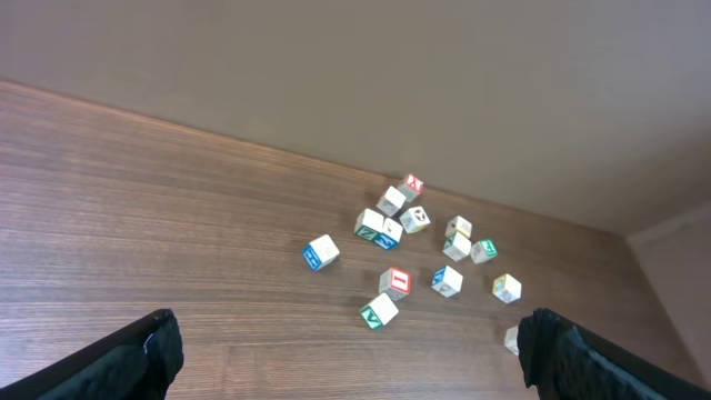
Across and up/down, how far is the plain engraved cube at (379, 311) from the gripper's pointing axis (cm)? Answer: right 2.7 cm, then down 24.1 cm
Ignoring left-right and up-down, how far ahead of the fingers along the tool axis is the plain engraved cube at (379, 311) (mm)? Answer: approximately 263 mm
